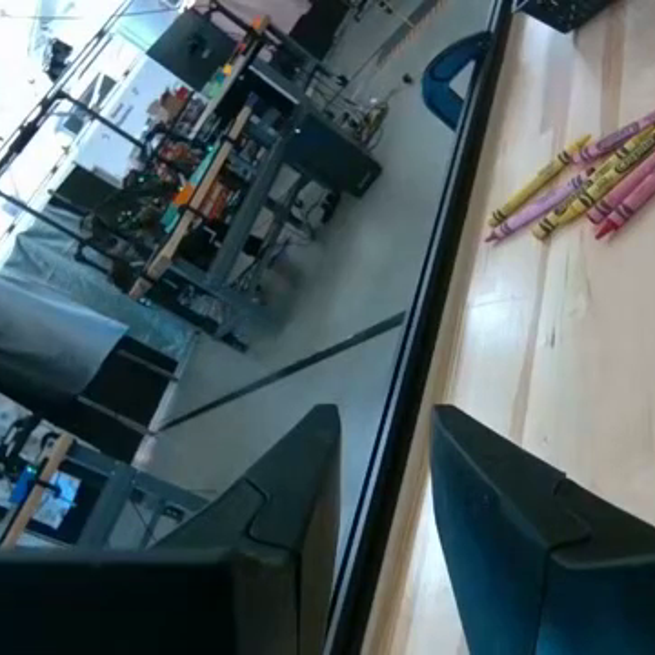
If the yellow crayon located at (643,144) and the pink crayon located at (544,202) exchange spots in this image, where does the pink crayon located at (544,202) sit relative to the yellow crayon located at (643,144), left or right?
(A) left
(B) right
(B)
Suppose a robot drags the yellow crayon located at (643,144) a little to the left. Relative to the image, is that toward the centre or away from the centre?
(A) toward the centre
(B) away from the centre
(A)
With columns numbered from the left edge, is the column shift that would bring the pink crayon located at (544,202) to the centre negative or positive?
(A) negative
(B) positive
(A)
